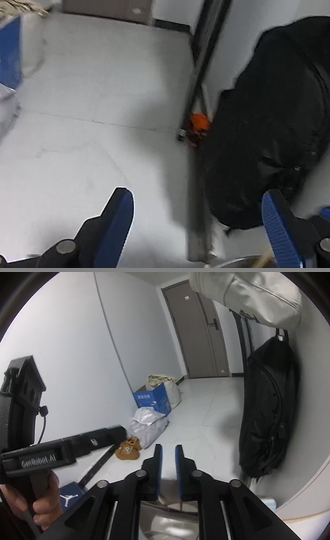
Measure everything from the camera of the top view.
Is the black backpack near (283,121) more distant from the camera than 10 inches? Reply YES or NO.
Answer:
YES.
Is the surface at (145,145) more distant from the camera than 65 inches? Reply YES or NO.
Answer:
NO.
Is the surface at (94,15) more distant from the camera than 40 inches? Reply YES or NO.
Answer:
YES.
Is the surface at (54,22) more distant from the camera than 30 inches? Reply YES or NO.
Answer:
YES.
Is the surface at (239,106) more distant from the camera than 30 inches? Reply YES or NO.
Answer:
NO.
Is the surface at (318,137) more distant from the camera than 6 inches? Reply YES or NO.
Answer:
YES.
